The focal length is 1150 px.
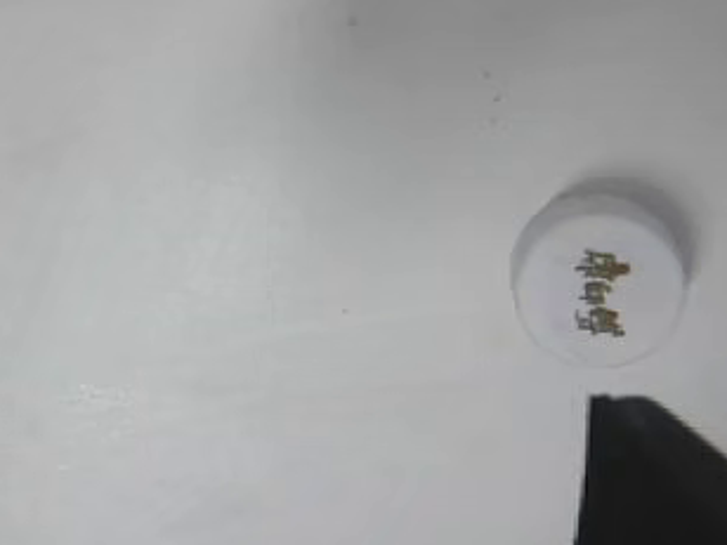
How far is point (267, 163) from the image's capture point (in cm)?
21.9

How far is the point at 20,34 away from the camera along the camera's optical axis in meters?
0.218

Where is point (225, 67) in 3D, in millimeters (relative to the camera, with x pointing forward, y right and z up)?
(215, -26, 38)

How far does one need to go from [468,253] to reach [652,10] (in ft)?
0.177

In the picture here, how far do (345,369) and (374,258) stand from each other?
0.94 inches

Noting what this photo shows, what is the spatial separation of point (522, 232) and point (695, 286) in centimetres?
3.2

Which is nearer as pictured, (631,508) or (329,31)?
(631,508)

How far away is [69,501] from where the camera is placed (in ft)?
0.810

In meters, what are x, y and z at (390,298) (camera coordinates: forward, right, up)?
(0.224, 0.005, -0.005)

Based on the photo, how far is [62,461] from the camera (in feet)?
0.801

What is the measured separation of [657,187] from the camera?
0.212m

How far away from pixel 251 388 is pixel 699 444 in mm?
136

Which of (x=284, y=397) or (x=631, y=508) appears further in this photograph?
(x=284, y=397)

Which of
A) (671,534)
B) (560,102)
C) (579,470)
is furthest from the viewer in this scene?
(579,470)

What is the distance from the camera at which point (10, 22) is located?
0.217 metres

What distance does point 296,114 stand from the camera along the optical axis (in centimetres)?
21.6

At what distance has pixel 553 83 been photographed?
20.8cm

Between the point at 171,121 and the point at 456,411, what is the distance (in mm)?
79

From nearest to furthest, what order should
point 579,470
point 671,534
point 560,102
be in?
point 671,534 < point 560,102 < point 579,470

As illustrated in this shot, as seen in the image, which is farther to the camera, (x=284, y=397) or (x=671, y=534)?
(x=284, y=397)

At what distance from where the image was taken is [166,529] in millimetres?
246

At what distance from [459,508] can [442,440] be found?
1.5 centimetres

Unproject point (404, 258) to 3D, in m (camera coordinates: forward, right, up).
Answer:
(0.221, 0.008, 0.003)
